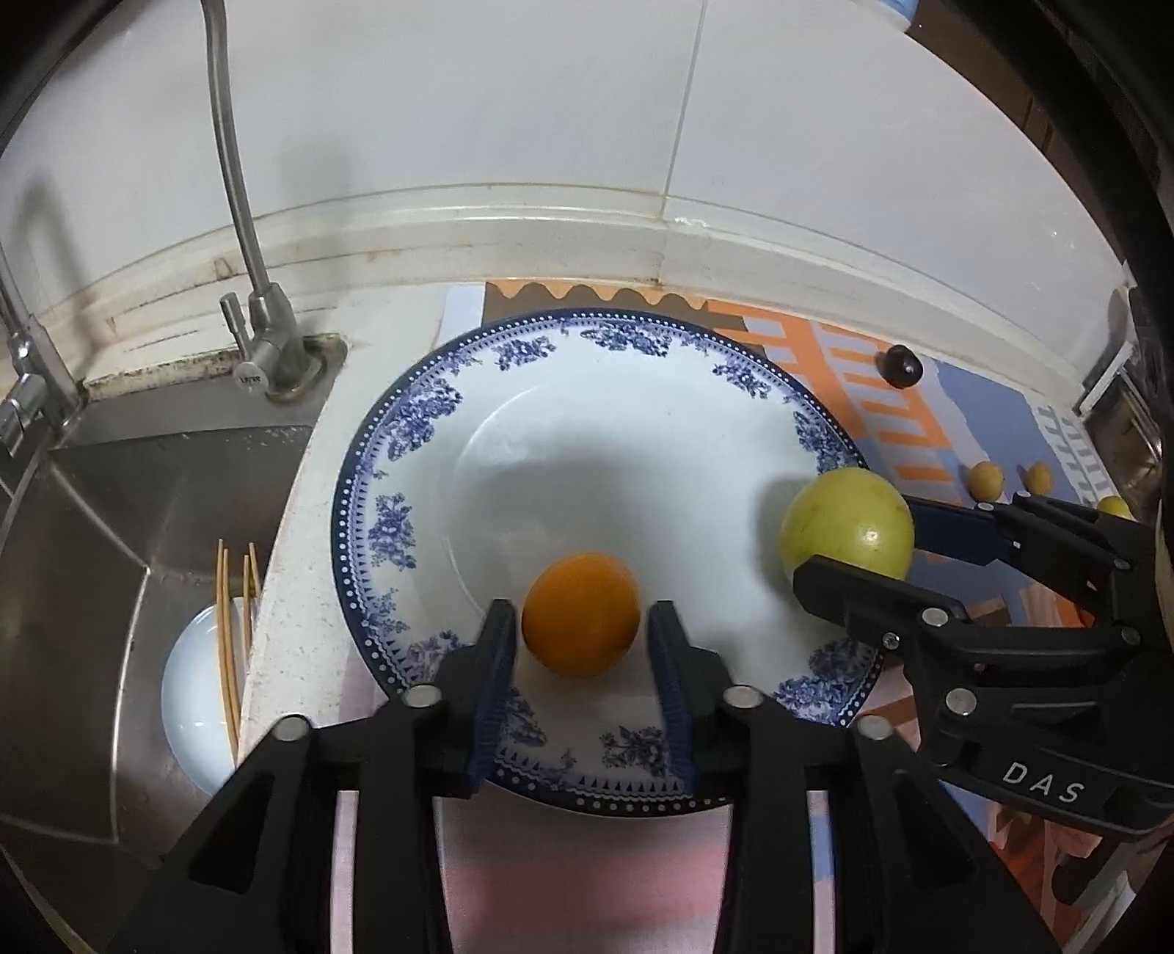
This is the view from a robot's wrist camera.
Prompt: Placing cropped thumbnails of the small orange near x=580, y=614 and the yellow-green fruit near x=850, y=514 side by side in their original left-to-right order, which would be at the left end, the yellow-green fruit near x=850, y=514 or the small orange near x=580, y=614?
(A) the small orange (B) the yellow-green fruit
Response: A

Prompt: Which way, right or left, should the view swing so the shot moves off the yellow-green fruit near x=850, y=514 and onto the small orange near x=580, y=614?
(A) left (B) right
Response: A

